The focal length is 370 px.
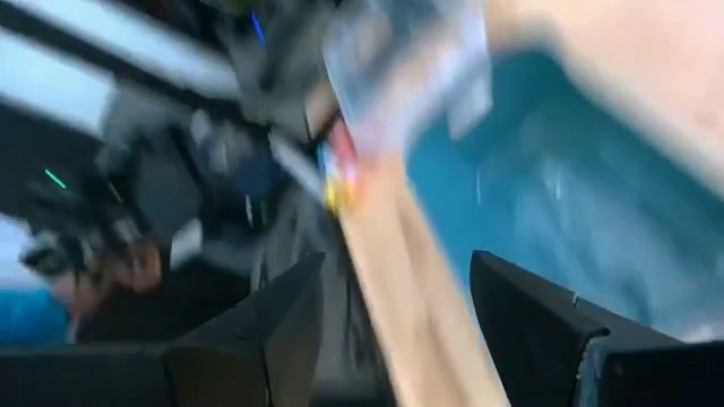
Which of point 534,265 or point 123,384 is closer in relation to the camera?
point 123,384

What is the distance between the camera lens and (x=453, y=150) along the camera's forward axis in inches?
17.19

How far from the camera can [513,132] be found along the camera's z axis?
0.438 metres

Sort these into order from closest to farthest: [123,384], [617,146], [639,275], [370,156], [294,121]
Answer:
[123,384]
[639,275]
[617,146]
[370,156]
[294,121]

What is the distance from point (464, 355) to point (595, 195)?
0.731ft

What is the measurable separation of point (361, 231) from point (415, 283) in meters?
0.150

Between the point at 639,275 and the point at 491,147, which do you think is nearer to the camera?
the point at 639,275

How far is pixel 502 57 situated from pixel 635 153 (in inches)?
6.10

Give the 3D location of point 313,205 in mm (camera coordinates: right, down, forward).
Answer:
(-111, 2, 740)

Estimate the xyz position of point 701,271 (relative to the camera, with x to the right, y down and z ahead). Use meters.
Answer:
(0.260, 0.053, 0.285)

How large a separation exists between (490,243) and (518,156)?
0.114 meters

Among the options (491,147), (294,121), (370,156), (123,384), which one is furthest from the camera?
(294,121)

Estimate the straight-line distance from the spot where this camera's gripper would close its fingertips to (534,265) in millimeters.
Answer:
321

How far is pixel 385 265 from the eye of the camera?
54.9cm

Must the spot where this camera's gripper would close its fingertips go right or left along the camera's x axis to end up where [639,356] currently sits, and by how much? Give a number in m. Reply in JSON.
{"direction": "right", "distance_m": 0.025}

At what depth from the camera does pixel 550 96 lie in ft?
1.347

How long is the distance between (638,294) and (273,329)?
0.355 m

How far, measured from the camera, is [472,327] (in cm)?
42.1

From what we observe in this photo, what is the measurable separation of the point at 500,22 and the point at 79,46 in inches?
24.19

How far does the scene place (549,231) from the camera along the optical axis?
382mm

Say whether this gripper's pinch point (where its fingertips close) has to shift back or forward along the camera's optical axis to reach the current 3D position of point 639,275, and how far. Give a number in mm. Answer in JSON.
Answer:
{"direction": "forward", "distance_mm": 205}

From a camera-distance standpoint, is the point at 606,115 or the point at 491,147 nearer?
the point at 606,115

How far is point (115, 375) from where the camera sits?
3.5 cm

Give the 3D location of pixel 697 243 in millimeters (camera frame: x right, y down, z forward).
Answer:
(263, 32, 292)

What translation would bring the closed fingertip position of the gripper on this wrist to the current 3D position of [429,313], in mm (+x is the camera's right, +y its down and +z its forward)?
(66, 122, 360)

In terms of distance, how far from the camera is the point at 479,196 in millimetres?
446

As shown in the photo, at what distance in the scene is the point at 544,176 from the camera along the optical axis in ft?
1.315
